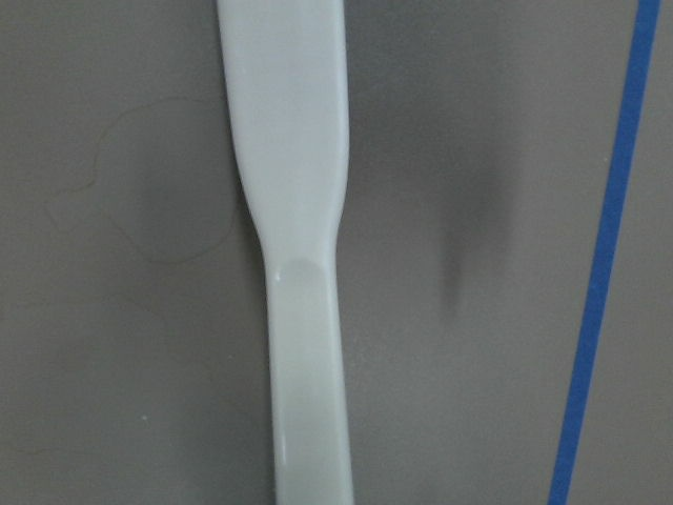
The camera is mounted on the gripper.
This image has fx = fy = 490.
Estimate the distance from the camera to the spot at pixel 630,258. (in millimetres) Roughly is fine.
229 mm.
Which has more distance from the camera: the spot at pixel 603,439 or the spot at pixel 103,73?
The spot at pixel 603,439.
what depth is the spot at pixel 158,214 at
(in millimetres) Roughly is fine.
209 mm.
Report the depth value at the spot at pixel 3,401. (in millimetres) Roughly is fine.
218 mm.
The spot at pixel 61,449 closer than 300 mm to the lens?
Yep.
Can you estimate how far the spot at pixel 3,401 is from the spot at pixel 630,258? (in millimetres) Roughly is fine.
296 mm.
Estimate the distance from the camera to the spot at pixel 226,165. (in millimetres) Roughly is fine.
208 mm.
